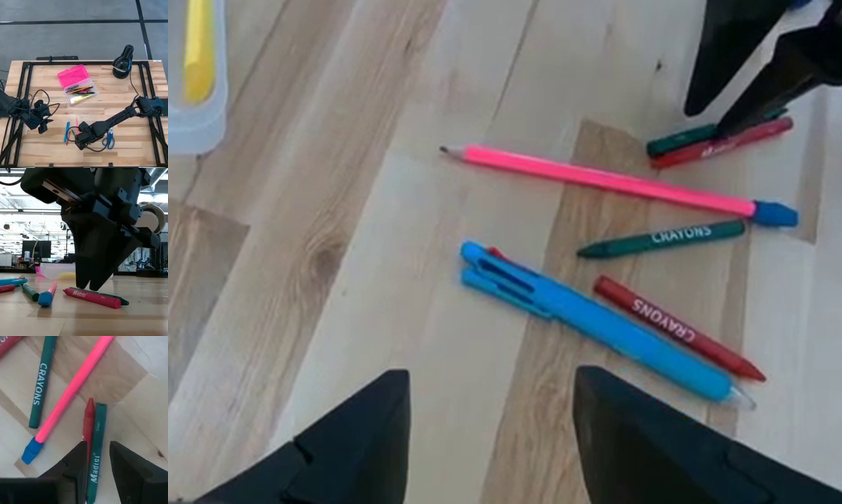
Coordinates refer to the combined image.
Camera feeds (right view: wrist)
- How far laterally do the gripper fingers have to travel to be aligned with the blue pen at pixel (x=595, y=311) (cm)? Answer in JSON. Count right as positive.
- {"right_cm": 5.7}
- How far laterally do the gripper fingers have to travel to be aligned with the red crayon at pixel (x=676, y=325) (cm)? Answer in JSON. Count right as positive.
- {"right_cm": 9.7}
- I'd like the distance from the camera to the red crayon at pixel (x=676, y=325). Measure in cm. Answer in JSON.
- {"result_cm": 26.8}
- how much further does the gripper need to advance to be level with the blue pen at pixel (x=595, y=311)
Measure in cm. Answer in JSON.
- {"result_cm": 14.5}
